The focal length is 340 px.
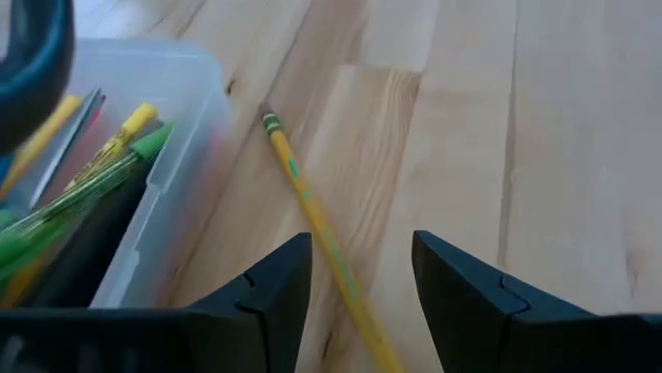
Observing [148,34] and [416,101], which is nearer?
[416,101]

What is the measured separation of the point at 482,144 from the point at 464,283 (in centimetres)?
10.0

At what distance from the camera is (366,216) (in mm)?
143

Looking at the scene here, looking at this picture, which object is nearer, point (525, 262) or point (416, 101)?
point (525, 262)

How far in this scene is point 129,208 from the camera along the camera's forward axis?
0.14 meters

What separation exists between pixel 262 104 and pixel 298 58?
0.129 ft

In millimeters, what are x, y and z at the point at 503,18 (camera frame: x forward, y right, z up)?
(192, 98, 99)

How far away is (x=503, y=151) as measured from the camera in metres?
0.15

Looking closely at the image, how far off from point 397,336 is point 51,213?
0.14 meters

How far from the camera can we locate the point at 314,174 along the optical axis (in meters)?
0.16

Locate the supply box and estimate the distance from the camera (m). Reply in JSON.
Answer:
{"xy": [177, 135], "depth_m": 0.135}

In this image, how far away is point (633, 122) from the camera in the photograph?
0.15 metres

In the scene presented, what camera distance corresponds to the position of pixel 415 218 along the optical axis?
140 millimetres

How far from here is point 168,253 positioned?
136 millimetres

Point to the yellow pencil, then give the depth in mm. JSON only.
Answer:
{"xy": [314, 224], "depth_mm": 143}

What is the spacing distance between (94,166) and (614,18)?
0.916 ft

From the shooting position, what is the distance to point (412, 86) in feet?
0.57

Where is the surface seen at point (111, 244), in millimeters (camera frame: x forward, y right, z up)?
(131, -88, -21)

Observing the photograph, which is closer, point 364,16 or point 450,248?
point 450,248
